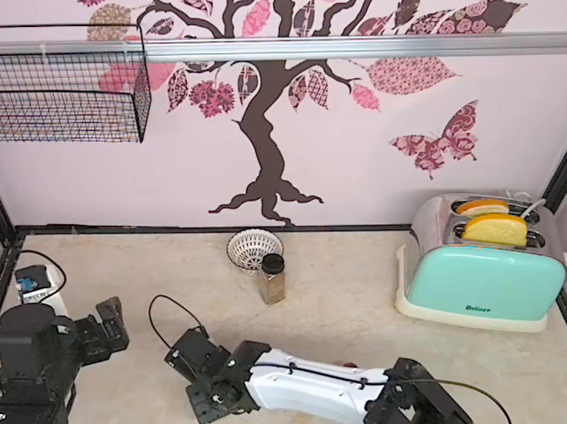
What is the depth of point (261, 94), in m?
1.04
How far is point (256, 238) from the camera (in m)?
1.16
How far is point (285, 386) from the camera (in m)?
0.65
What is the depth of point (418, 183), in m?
1.19
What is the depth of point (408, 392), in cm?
61.2
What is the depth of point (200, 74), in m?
1.00
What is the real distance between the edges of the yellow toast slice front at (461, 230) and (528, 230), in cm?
10.7
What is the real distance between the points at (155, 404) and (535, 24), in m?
0.91
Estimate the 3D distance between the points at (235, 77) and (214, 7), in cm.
13.1
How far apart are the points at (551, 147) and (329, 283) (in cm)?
52.3
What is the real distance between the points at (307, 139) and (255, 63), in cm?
19.1
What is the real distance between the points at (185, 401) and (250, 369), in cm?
31.2
